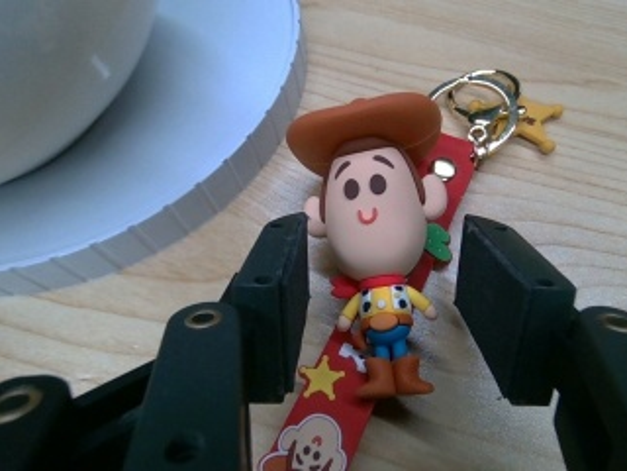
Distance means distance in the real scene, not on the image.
What's the straight distance from pixel [504, 214] over to pixel [26, 154]? 123 millimeters
camera to pixel [577, 67] distance pls 142 millimeters
From this vantage point, how far off is pixel [6, 305]? 125 millimeters
Let me know the depth of pixel [504, 214]. 121 millimeters
Tell me how far it is between pixel [6, 305] and pixel [379, 157]. 111 millimeters
how far apart pixel [488, 126] and pixel [577, 67] 47 millimeters
What's the depth of pixel [488, 126] in this frame? 129 millimeters
Check: pixel [300, 152] nearer than 54 millimeters to camera? no
